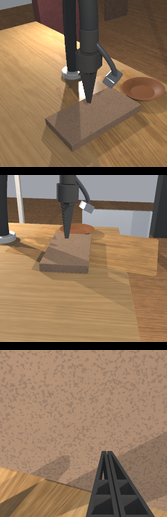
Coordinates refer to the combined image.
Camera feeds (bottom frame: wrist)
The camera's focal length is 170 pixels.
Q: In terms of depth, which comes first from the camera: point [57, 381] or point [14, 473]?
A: Pretty sure it's point [57, 381].
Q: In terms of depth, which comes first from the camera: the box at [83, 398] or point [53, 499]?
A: Pretty sure it's the box at [83, 398].
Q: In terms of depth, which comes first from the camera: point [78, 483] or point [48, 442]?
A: Pretty sure it's point [48, 442].
